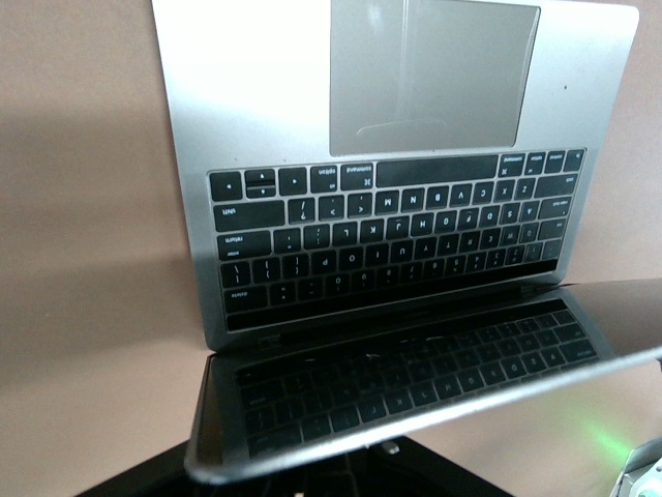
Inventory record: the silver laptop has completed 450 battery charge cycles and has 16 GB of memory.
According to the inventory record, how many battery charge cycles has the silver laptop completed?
450 charge cycles
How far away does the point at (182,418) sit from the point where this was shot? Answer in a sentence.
Looking through the camera, the point at (182,418) is about 28.4 cm away.
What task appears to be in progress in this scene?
The robot or hand-held gripper appears to be opening or closing the lid of a laptop.
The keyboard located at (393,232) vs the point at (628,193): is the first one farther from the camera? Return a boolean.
False
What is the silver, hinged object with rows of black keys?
An open laptop
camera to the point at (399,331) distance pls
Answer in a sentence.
The point at (399,331) appears at a camera distance of 29.0 cm.
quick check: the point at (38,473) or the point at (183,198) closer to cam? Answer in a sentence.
Between the point at (38,473) and the point at (183,198), the one more in the foreground is the point at (183,198).
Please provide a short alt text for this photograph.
An open silver laptop, seen upside down, has its black keys reflected in its dark, glossy screen.
